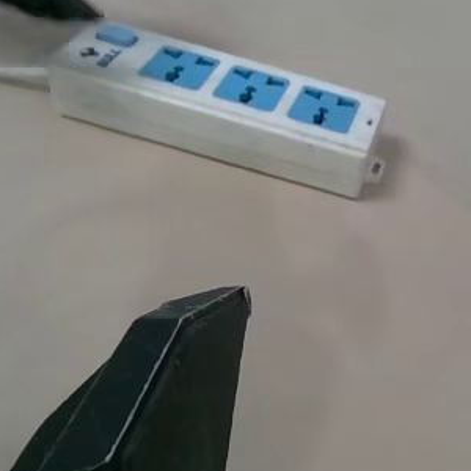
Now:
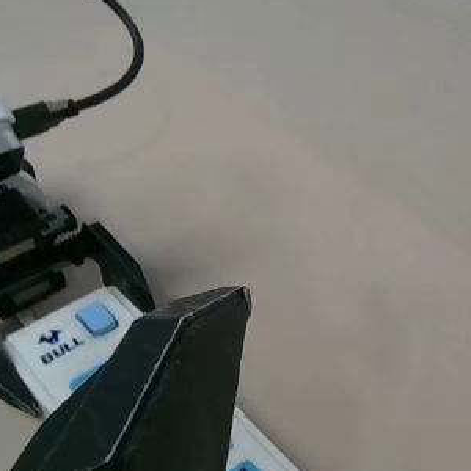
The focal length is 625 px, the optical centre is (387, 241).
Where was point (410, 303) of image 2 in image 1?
[310, 197]
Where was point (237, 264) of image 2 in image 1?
[116, 141]
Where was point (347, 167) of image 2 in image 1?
[259, 51]
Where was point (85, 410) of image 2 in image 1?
on the gripper
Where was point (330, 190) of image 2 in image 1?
hidden
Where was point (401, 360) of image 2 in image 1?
[291, 255]
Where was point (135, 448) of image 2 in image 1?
on the gripper
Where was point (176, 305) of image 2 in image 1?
on the gripper
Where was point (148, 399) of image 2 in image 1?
on the gripper
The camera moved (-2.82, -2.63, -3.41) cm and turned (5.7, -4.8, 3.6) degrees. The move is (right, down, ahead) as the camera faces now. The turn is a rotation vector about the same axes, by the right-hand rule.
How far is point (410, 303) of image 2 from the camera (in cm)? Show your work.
Match in image 1: (310, 197)
Lens distortion: small
Corrected for the turn = (310, 197) rotated by (-5.7, 4.8, -3.6) degrees = (362, 263)
Parallax in x = 362 - 410 = -48 px
Pixels from centre = 362 - 387 = -25 px
Depth = (focal length * move right - pixels from centre * move ahead) / parallax = (625 * (-2.82) - (-25) * (-3.41)) / (-48) = (-1762.5 - 85.25) / (-48) = -1847.75 / (-48) = 38.5 cm
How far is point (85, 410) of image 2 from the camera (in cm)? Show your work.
Match in image 1: it moves with the camera, so can't triangulate
Depth by eye: about 6.3 cm
